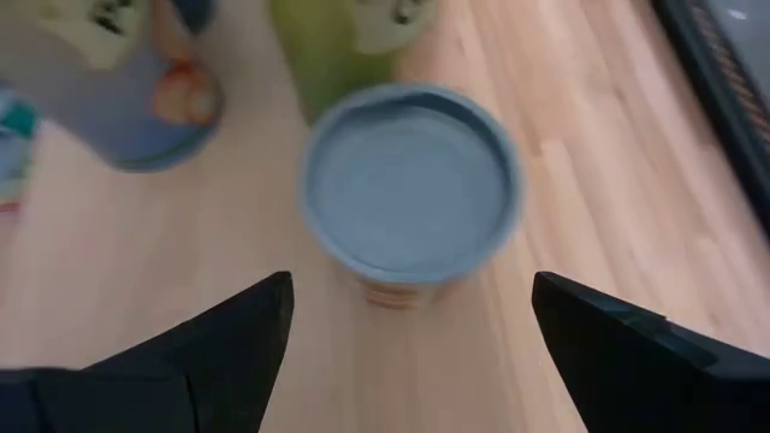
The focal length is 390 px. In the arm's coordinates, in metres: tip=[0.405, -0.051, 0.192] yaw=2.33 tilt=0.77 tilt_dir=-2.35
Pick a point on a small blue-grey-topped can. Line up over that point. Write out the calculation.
Small blue-grey-topped can: at (409, 194)
Where the gripper would land: (419, 286)
Gap right in the picture ≈ -0.002 m
Gap up in the picture ≈ 0.027 m
Picture right, in the arm's axes = (cos(yaw), sin(yaw)) = (cos(2.33), sin(2.33)) = (-0.688, 0.725)
Picture up, in the arm's axes = (-sin(yaw), cos(yaw)) = (-0.725, -0.688)
Move = gap right × picture right + gap up × picture up = -0.002 × (-0.688, 0.725) + 0.027 × (-0.725, -0.688) = (-0.018, -0.020) m
Target = tip + move = (0.405, -0.051) + (-0.018, -0.020) = (0.387, -0.071) m
Distance to move = √((-0.018)² + (-0.020)²) = 0.027 m
Lined up before moving (within 0.02 m)? 0.027 ≥ 0.02, so no
